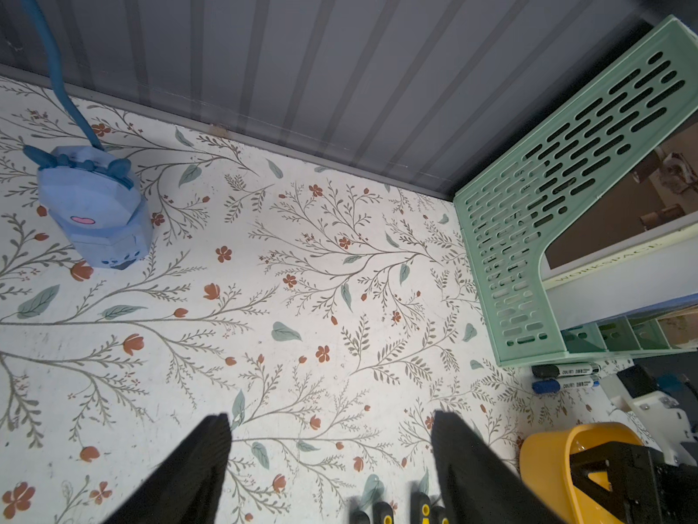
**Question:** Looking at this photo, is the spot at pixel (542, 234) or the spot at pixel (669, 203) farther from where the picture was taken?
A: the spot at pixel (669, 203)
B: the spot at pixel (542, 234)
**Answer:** B: the spot at pixel (542, 234)

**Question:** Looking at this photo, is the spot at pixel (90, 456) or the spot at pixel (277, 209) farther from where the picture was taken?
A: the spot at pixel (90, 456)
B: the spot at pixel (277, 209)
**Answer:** B: the spot at pixel (277, 209)

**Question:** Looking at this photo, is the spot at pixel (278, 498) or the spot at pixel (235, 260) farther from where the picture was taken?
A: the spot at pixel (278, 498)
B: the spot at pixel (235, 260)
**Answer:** B: the spot at pixel (235, 260)

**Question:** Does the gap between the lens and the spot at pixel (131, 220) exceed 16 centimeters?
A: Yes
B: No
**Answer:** A: Yes

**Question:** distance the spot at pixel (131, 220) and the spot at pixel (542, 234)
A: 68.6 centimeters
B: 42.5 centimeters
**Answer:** B: 42.5 centimeters

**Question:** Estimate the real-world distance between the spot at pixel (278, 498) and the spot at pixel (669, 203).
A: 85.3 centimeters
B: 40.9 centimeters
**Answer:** B: 40.9 centimeters

